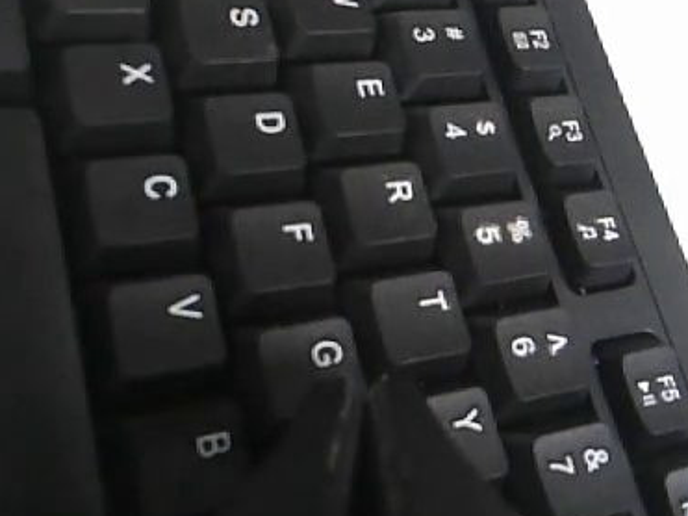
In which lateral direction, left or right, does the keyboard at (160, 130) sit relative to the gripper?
Left
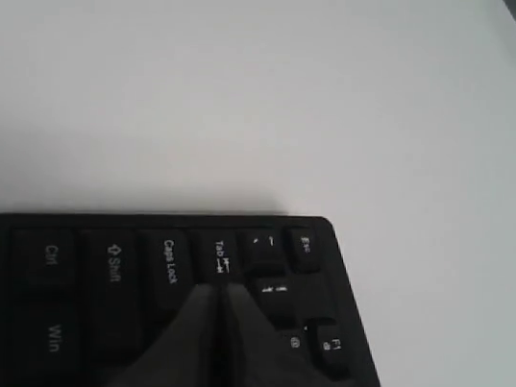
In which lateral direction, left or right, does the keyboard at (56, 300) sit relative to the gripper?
Left
